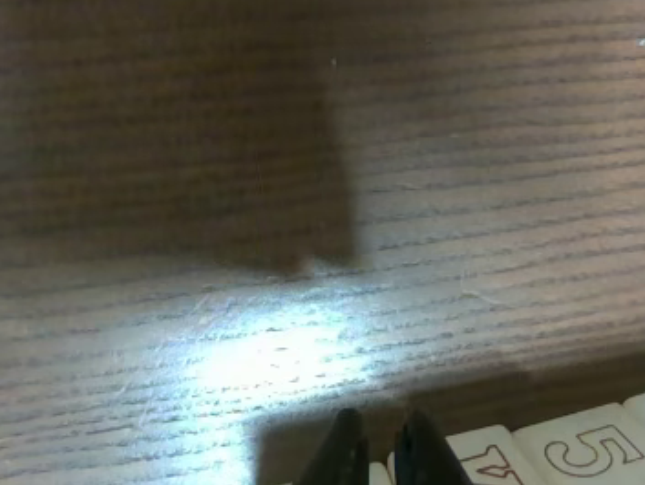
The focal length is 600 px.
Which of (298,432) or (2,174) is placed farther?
(298,432)

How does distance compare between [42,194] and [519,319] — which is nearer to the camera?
[42,194]

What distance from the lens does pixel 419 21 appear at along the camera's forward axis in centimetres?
10.7

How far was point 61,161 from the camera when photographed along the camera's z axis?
0.106m

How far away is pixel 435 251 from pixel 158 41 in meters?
0.065

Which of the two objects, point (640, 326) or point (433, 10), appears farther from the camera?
point (640, 326)

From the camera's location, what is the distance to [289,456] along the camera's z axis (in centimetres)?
13.1

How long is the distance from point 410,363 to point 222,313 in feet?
0.136

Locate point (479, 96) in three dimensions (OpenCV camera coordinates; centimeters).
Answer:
(3.1, -2.8, 11.3)

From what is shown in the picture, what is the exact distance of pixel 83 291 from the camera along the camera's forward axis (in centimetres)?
11.3

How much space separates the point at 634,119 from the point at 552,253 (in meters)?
0.033

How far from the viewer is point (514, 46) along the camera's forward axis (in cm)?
11.0

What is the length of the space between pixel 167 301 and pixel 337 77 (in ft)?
0.173

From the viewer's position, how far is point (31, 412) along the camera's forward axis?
119mm

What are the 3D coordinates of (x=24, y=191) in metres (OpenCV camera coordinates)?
(-0.051, -0.009, 0.107)

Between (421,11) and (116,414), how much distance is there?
9.7 cm

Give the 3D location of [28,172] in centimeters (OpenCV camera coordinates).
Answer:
(-5.0, -1.2, 10.6)

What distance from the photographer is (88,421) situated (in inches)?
4.78

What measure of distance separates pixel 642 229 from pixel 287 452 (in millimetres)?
92

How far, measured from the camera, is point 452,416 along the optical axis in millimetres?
134

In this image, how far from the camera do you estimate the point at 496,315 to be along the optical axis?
0.128 m
